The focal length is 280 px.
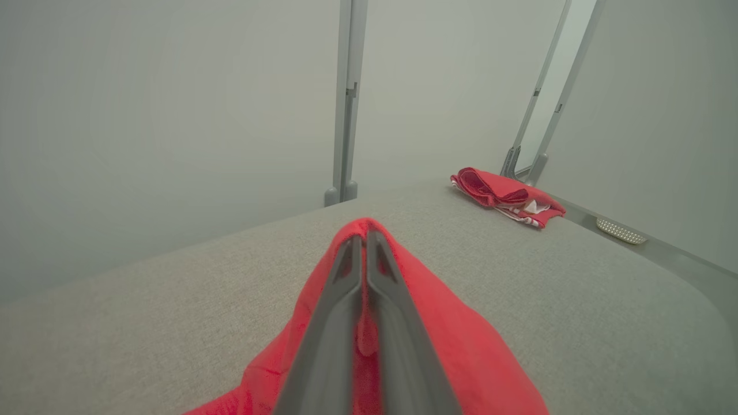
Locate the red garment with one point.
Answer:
(444, 340)

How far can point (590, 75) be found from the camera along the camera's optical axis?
40.06 inches

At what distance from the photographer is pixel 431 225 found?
399 mm

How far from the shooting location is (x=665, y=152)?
910mm

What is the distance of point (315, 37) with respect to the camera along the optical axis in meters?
0.555

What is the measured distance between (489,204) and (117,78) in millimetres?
597

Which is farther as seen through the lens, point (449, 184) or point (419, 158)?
point (419, 158)

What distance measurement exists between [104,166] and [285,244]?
1.165 ft

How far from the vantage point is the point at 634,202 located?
1016 millimetres

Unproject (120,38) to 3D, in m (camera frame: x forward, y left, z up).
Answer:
(0.380, 0.351, 0.259)

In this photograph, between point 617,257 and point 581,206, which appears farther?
point 581,206

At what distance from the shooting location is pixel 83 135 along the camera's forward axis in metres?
0.401

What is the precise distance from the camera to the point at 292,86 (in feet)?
1.875

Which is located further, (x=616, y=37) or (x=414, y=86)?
(x=616, y=37)

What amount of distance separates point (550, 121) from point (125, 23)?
1.394 m

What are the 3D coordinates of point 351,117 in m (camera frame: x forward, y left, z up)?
(0.702, 0.043, 0.259)

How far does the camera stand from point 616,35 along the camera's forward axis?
924mm

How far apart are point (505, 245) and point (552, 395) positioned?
0.199m
